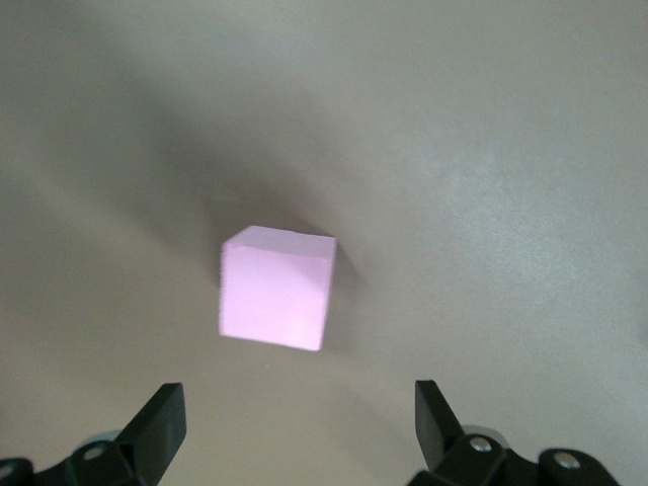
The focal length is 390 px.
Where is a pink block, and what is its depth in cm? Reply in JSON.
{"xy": [275, 270], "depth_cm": 23.3}
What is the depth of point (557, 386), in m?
0.294
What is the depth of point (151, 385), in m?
0.329
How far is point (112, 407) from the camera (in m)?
0.338
